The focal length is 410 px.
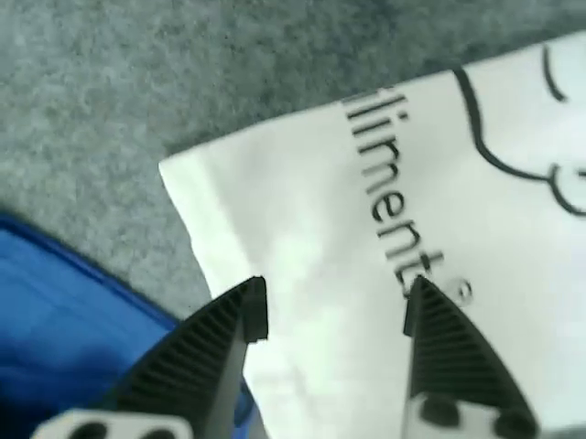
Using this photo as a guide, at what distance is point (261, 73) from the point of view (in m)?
0.14

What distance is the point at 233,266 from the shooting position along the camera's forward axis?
160mm

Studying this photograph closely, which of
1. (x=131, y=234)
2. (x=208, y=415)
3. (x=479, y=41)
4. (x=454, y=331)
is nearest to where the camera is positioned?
(x=208, y=415)

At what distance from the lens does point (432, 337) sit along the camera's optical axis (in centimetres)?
9.9

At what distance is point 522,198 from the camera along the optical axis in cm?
15.0

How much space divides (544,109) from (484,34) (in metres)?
0.03

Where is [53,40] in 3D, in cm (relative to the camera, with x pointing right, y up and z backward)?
(-7.9, 6.0, -13.8)

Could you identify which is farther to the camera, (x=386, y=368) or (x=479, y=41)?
(x=386, y=368)

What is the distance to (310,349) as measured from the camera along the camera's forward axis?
17.0cm

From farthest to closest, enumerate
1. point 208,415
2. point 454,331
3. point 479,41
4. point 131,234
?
point 131,234, point 479,41, point 454,331, point 208,415

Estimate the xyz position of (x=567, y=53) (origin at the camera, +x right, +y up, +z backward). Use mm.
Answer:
(91, 55, -136)

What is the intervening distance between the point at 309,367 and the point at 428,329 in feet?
0.27

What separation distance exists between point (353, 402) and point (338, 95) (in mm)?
125

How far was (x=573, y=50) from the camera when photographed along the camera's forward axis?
0.14m

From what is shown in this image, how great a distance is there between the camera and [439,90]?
0.14 m

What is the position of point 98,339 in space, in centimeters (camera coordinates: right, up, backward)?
(-7.7, -4.8, -16.5)

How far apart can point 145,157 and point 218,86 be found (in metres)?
0.04

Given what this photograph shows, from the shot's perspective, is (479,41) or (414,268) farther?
(414,268)

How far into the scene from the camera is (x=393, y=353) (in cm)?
16.9

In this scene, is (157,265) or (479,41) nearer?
(479,41)

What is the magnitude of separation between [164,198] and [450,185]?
4.12 inches

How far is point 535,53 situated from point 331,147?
0.239 ft

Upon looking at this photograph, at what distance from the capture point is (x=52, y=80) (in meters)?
0.14
